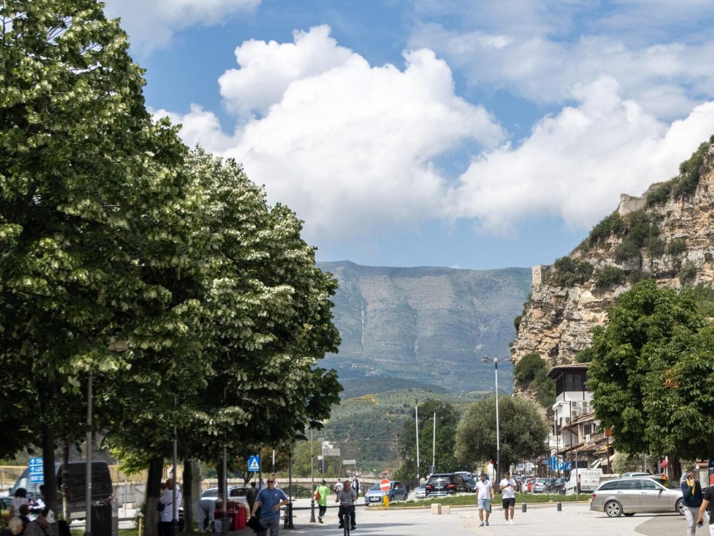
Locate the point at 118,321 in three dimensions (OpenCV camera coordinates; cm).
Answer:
(-489, 110, 2706)

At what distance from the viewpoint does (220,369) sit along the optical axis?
131 feet

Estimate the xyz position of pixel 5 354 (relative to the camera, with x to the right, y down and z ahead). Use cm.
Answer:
(-701, 172, 2638)

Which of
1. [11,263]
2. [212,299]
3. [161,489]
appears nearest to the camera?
[11,263]

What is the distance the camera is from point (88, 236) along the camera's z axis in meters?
25.0

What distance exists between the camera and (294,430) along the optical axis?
4333 cm

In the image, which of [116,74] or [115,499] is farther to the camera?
[115,499]

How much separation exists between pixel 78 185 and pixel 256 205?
1933cm

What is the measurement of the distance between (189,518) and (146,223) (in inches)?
820

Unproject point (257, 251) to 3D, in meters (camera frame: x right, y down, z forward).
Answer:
(-3.17, -0.53, 41.63)

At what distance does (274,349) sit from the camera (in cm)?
4101

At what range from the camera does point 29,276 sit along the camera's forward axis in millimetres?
23162

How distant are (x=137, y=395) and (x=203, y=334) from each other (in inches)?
105

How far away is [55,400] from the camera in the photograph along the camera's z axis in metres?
29.1

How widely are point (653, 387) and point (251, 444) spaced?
20.4 metres

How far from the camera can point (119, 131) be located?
2577 centimetres

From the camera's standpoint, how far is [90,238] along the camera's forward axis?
25014mm

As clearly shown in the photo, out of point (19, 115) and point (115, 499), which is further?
point (115, 499)

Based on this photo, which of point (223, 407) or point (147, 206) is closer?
point (147, 206)

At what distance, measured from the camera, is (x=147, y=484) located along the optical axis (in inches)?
1551

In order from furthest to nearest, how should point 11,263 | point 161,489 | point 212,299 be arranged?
point 161,489 > point 212,299 > point 11,263

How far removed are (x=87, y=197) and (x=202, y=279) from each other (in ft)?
18.8

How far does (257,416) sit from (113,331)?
15.4 meters
